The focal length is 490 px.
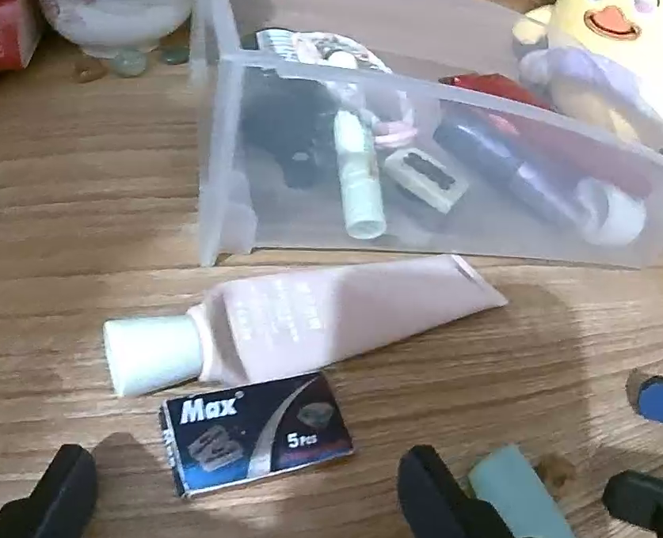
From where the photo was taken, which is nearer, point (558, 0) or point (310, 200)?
point (310, 200)

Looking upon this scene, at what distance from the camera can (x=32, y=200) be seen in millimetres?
165

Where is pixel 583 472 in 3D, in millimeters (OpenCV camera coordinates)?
(95, 69, 149)

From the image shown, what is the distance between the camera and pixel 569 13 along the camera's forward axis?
32.6cm

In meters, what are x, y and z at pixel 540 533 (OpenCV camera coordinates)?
(0.063, 0.072, 0.115)

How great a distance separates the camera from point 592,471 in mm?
150

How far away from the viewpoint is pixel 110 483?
0.352ft

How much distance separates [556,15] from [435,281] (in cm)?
32.6

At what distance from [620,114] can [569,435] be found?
26.1 centimetres

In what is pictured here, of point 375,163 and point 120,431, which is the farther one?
point 375,163

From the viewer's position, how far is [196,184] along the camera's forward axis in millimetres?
192

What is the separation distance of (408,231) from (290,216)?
0.048m

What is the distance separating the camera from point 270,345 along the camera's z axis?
138mm

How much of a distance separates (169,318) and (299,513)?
0.063 meters

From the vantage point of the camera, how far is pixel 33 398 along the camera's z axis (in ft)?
0.379

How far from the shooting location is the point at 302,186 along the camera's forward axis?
6.01 inches

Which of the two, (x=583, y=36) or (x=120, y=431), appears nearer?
(x=120, y=431)

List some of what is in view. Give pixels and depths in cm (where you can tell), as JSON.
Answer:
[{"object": "teal tube", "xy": [524, 494], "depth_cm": 12.4}, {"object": "yellow chick plush", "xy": [636, 28]}, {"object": "pink tube", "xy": [312, 321], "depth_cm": 14.7}]
